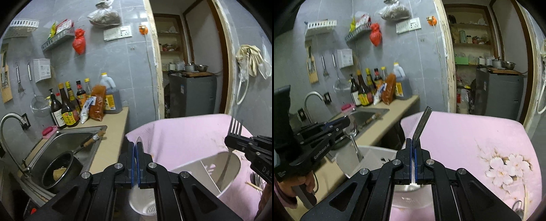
Weighing the wooden-handled knife at x=93, y=138 against pixel x=80, y=79 for camera distance, the nearer is the wooden-handled knife at x=93, y=138.
The depth of the dark pot at x=59, y=168 exceeds that of pixel x=150, y=177 by 29.8 cm.
The real-world distance between the dark pot at x=59, y=168 and the beige counter at x=112, y=136 is approximately 32.4 cm.
The steel sink at x=71, y=137 and the wooden-handled knife at x=93, y=138 sit about 19.4 cm from each other.
